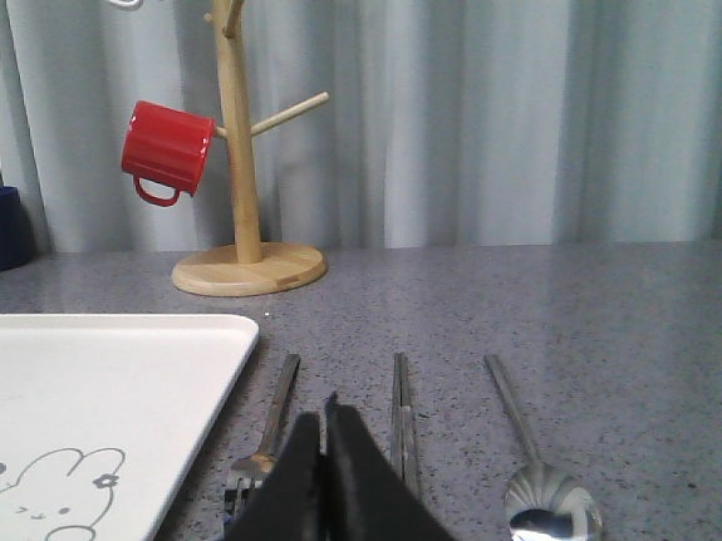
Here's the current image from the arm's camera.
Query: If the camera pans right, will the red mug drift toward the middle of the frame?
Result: no
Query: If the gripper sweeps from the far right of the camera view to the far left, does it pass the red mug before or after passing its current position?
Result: after
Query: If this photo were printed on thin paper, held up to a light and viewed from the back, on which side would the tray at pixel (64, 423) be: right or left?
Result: right
